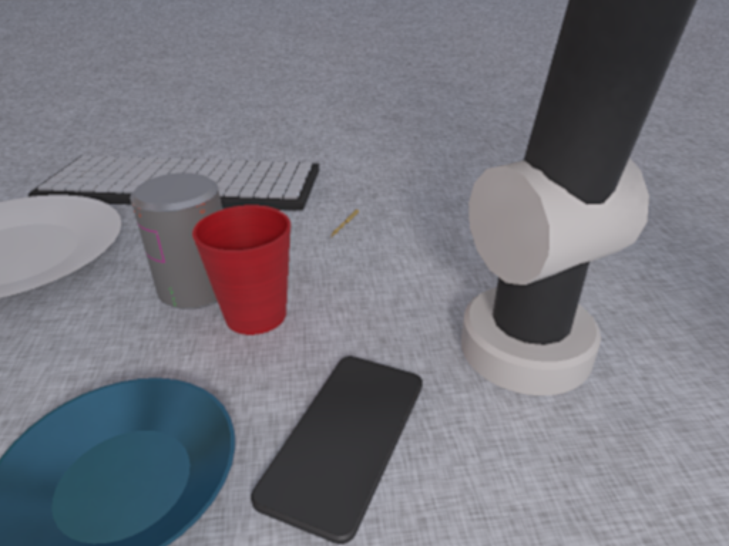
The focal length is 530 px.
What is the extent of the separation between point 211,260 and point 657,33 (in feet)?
1.085

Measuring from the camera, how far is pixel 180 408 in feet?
1.263

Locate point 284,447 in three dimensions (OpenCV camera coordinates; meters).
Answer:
(-0.055, 0.119, 0.363)

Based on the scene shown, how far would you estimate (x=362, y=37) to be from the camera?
164.7 centimetres

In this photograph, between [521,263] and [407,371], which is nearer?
[521,263]

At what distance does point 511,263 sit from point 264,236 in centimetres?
22.9

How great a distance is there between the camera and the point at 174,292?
0.491 metres

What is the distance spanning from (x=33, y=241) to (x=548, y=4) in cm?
229.3

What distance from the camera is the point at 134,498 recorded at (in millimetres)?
337

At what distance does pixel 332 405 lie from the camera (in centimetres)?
39.3

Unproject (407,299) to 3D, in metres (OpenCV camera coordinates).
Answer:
(0.042, 0.026, 0.517)

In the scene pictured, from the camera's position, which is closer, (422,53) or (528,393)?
(528,393)

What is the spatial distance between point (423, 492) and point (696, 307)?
0.339 meters

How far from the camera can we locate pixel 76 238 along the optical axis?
0.613m

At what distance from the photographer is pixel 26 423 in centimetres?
39.3

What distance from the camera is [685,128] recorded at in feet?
3.055

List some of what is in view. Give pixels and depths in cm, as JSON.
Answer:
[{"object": "phone", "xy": [339, 450], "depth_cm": 36.0}, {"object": "can", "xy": [171, 235], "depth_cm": 45.7}, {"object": "keyboard", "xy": [231, 179], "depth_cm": 71.5}, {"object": "plate", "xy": [10, 248], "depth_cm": 59.5}]
